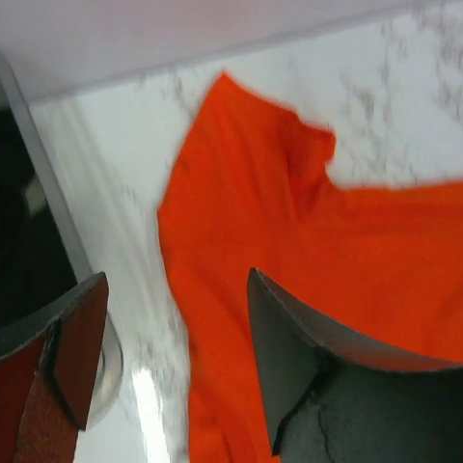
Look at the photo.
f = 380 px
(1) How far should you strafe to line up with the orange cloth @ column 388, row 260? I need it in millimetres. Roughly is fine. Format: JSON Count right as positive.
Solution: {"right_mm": 183}
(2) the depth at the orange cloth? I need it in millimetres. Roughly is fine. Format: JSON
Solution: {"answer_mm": 327}
